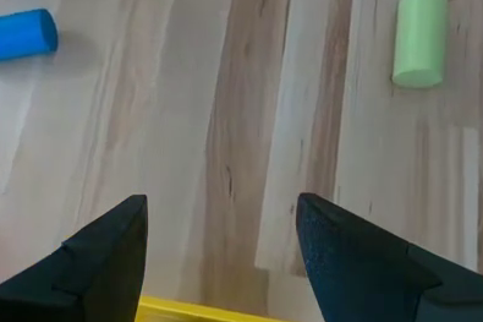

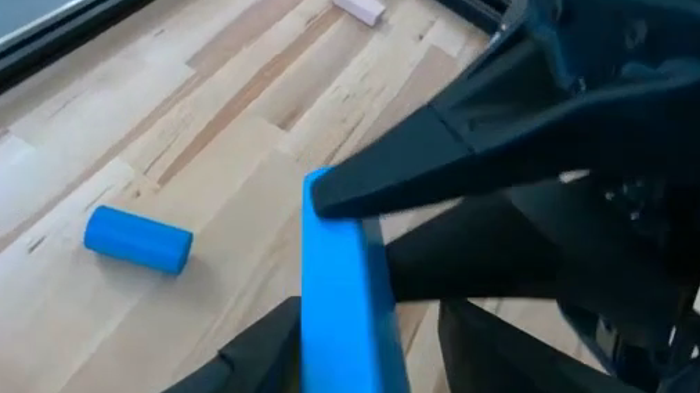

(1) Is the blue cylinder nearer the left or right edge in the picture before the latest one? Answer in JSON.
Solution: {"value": "left"}
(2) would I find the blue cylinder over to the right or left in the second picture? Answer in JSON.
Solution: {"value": "left"}
